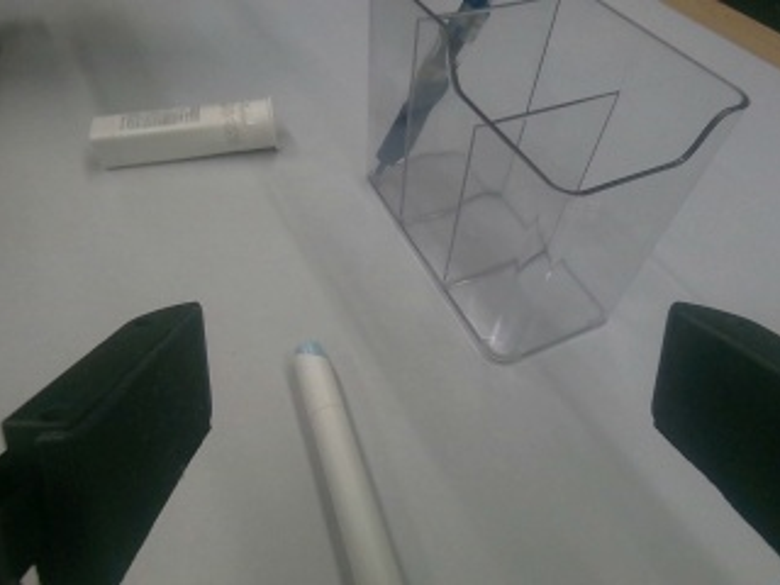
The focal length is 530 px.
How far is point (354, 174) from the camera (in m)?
0.275
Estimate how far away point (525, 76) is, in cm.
21.4
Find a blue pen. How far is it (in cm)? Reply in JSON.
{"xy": [464, 25], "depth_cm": 20.2}
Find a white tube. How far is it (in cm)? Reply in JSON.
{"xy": [361, 530], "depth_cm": 15.9}
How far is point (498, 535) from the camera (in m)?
0.166
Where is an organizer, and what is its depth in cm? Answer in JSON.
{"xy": [549, 120], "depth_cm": 18.0}
